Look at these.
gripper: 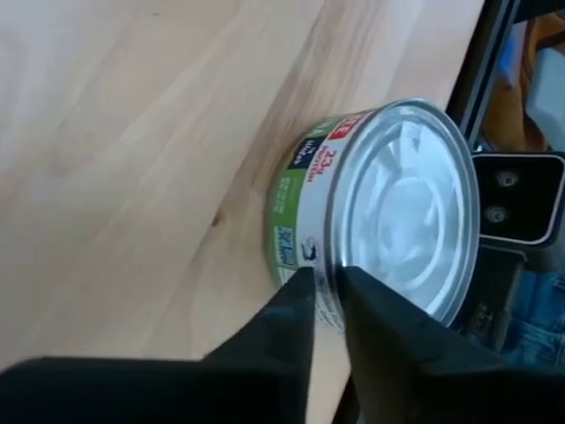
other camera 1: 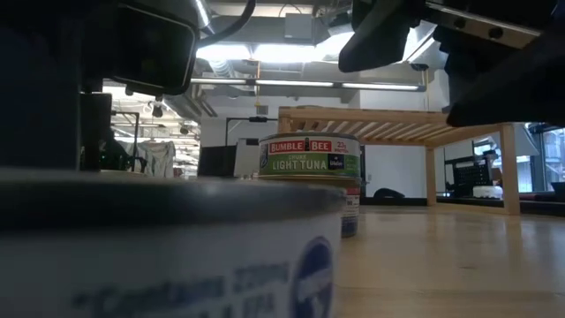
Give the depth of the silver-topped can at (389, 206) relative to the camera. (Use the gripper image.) That's 11.5 cm.
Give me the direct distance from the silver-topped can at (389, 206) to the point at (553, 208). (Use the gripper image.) That's roughly 8.9 cm.
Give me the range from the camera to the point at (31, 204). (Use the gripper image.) The camera is 8.3 cm from the point at (31, 204).
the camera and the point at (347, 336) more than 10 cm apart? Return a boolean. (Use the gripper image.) false
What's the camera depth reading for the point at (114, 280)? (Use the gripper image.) About 9.5 cm.
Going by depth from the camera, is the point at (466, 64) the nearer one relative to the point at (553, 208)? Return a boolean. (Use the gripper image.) false
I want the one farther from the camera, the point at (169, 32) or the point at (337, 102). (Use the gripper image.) The point at (337, 102) is farther.
